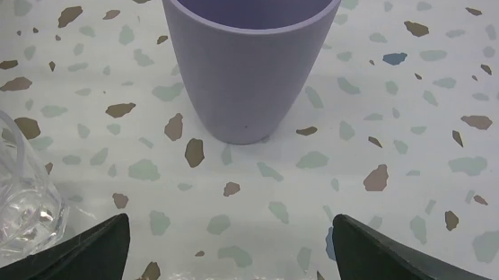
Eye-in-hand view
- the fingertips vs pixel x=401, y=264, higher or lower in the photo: higher
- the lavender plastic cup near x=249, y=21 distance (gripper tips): 12.4 centimetres
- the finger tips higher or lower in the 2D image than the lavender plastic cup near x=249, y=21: lower
